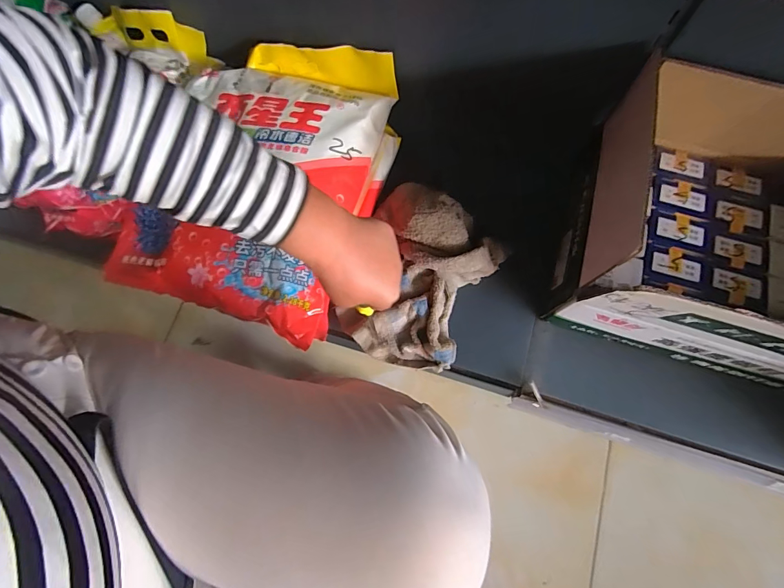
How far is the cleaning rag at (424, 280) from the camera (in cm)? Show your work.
Endpoints: (456, 200), (377, 359)
True size ≈ 24.2 cm
Apparent size = √((456 − 377)² + (359 − 200)²) = 178 px
Focal length ≈ 390 px
Distance from the camera = focal length × true size ÷ apparent size = 390 × 24.2 ÷ 178 = 53.0 cm
